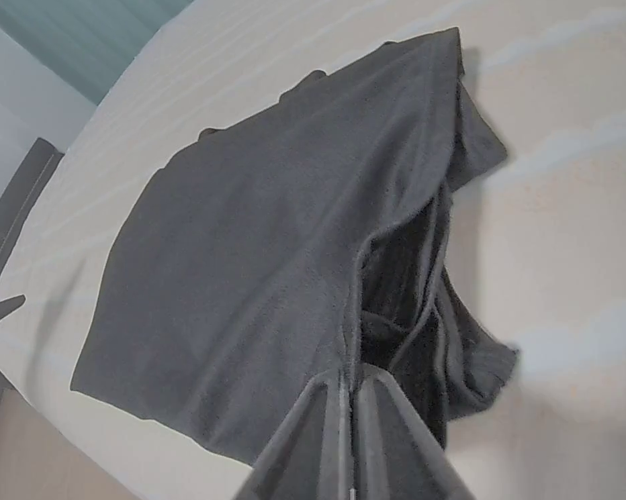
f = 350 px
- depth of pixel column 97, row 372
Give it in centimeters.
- about 23.3cm
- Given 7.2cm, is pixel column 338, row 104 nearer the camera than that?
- no
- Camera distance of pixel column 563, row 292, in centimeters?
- about 10.1cm
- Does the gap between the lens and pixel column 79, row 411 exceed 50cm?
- no
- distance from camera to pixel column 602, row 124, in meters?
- about 0.110m
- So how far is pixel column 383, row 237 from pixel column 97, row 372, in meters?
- about 0.234m
